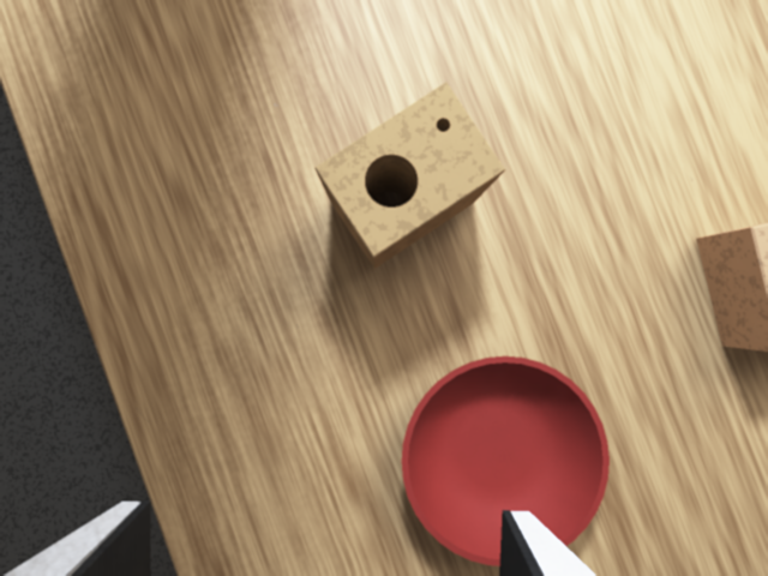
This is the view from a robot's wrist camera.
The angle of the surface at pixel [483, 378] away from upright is 43 degrees.
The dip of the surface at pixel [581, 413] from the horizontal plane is 59 degrees.
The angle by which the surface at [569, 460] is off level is 43 degrees.
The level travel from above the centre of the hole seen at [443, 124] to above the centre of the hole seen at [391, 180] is 1.1 in.
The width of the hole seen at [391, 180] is 0.8 in.
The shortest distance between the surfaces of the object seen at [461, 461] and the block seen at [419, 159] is 2.3 in.
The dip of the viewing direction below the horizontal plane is 88 degrees.
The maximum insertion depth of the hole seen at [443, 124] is 0.3 in.
